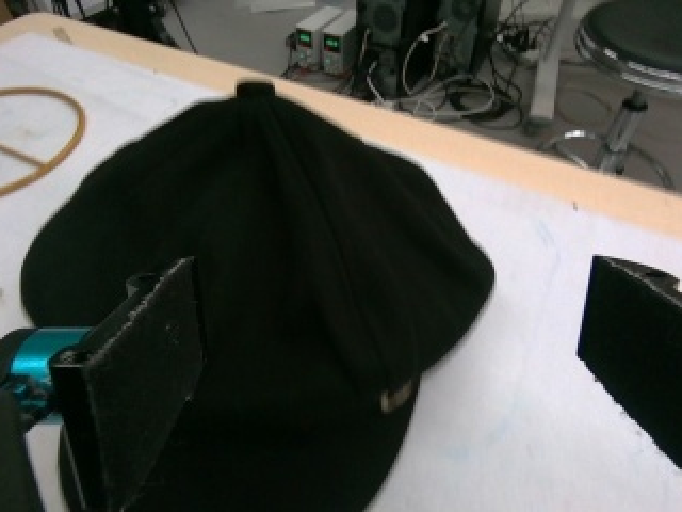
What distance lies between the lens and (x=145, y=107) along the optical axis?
16.27 inches

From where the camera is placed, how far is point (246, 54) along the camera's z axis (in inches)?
73.24

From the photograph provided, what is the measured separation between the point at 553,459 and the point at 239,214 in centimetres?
18.3

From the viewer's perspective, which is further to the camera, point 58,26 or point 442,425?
point 58,26

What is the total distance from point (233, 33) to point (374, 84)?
803mm

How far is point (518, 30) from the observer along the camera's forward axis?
69.36 inches

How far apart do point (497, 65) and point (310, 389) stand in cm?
182.6

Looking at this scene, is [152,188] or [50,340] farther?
[152,188]

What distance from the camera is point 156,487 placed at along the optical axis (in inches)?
7.50

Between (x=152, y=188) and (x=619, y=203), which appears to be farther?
(x=619, y=203)

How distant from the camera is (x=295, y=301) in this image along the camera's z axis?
0.179m

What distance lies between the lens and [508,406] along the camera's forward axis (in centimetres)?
23.2

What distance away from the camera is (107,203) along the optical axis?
0.719 feet

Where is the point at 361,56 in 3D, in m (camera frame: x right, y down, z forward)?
(0.066, -0.648, 1.501)

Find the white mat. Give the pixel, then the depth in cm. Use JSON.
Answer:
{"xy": [531, 406], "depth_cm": 23.2}

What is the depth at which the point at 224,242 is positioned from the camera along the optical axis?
0.633ft

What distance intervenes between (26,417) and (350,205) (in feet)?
0.487

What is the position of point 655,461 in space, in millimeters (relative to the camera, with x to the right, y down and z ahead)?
(147, 96, 214)
